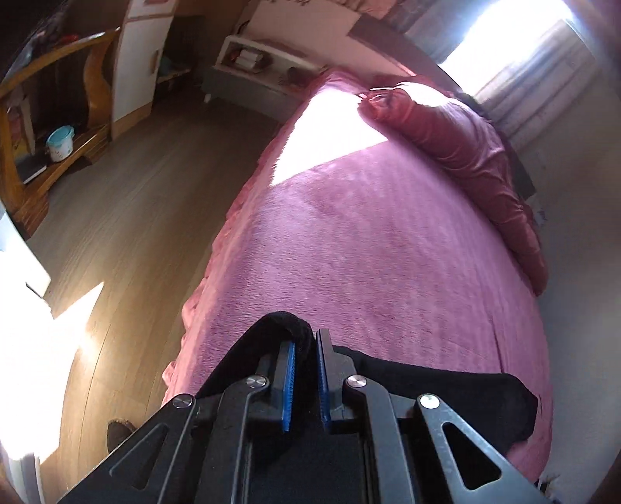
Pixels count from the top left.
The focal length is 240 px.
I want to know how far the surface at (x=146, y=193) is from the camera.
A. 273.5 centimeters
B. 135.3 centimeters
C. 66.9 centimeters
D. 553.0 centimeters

C.

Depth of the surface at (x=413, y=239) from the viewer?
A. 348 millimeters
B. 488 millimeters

A.

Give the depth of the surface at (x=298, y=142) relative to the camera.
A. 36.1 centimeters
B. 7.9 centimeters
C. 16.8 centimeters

A.

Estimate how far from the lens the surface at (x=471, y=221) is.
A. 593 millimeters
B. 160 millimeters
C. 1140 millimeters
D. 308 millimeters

A.

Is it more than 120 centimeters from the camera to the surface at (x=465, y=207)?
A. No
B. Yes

A.

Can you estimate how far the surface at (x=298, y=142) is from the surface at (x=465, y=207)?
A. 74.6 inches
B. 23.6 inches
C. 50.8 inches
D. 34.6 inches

B.

